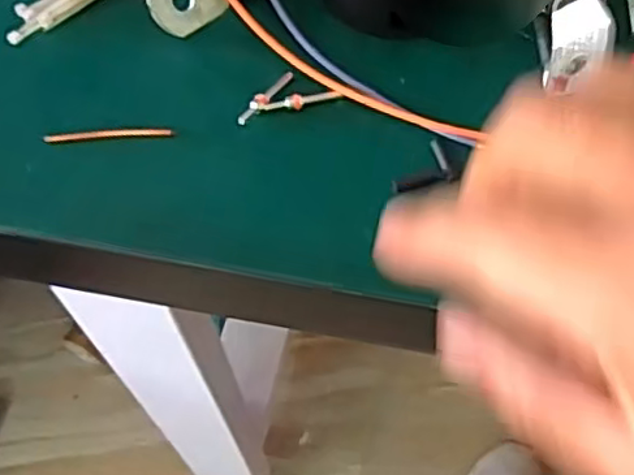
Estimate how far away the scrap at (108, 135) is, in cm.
27.3
